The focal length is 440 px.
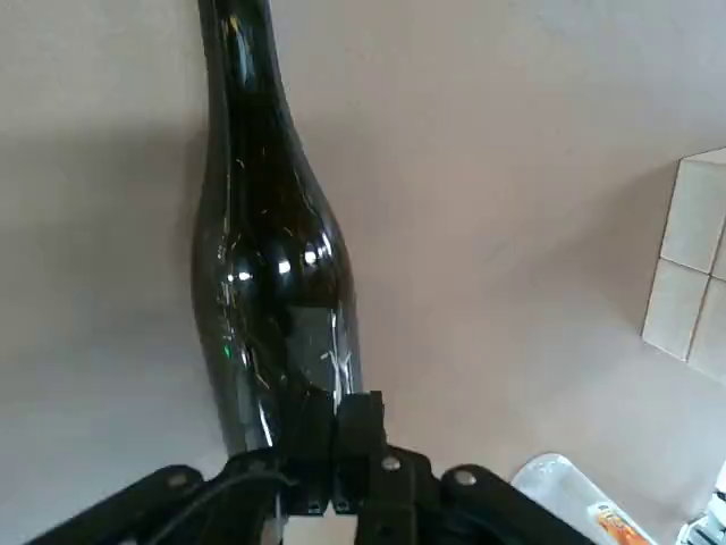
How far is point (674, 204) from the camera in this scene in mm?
409

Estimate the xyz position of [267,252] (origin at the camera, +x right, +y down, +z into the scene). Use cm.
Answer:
(-4.6, -1.1, 20.5)

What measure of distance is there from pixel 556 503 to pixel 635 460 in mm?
212

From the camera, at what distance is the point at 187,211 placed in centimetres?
24.3

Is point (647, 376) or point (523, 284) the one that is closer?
point (523, 284)

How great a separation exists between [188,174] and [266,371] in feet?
0.374

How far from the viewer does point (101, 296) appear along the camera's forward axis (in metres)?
0.241

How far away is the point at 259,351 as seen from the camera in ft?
0.696

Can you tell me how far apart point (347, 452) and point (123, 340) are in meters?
0.205

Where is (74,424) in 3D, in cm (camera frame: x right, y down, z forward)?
(-17.6, 8.9, 26.2)

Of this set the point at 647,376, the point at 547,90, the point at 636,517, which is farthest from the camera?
the point at 636,517

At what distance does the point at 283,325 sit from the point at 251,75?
0.115m

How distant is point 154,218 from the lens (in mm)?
237

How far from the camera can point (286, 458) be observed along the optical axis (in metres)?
0.101

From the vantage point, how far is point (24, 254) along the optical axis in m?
0.219

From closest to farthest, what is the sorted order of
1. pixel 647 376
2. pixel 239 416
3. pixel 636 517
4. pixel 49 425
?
pixel 239 416 → pixel 49 425 → pixel 647 376 → pixel 636 517

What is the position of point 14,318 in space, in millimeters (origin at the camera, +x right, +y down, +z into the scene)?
(-185, 22, 228)

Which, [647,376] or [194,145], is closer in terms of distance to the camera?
[194,145]

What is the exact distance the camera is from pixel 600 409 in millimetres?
503

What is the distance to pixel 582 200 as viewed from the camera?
36.4 centimetres

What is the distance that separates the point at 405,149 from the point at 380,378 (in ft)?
0.577

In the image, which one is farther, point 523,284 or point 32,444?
point 523,284

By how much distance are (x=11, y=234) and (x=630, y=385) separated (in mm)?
585
